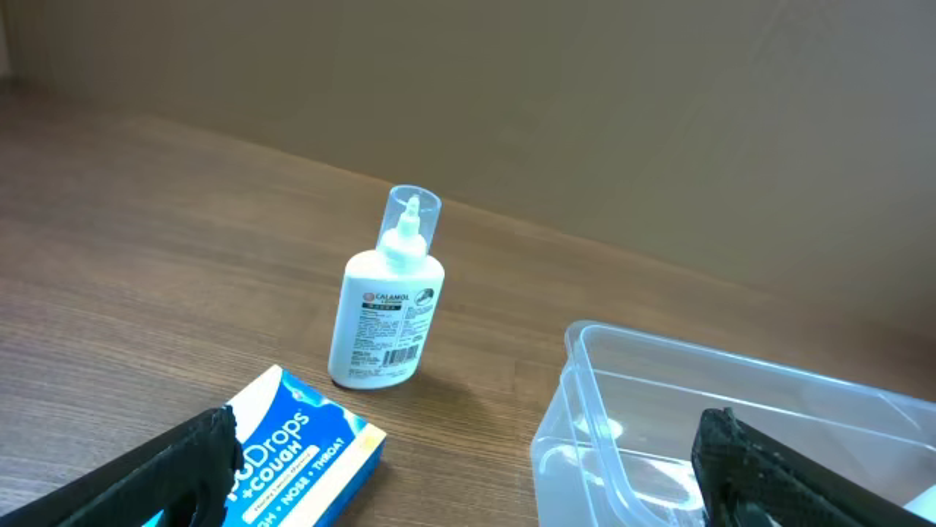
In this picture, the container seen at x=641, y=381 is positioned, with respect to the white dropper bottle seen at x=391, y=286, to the right.
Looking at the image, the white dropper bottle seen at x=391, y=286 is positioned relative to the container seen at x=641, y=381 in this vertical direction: up.
